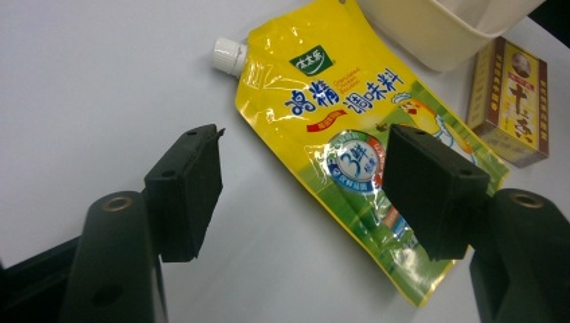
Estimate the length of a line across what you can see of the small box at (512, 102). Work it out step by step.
Physical size ~ 7.0 cm
Edges: (471, 102), (547, 102)
Size in the image = 547 - 471 = 76 px
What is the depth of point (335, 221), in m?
0.18
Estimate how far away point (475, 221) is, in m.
0.08
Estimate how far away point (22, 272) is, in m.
0.06
